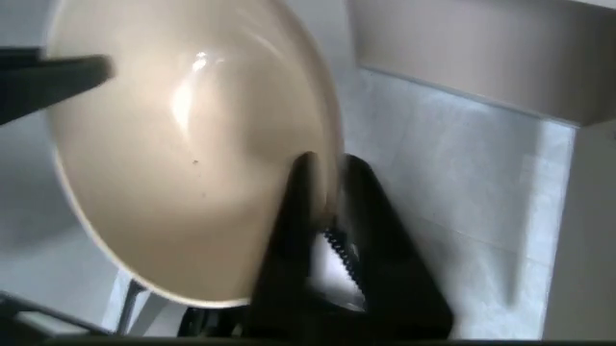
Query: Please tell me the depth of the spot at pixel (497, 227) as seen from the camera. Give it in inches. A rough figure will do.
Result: 25 inches
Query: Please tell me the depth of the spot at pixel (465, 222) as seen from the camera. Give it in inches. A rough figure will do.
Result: 26 inches
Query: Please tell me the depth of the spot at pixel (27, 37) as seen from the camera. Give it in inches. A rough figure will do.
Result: 18 inches
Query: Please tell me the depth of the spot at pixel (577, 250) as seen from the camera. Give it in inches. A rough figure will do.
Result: 18 inches
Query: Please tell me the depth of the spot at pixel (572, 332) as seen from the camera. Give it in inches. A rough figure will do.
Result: 17 inches
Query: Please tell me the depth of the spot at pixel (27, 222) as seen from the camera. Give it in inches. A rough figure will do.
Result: 22 inches
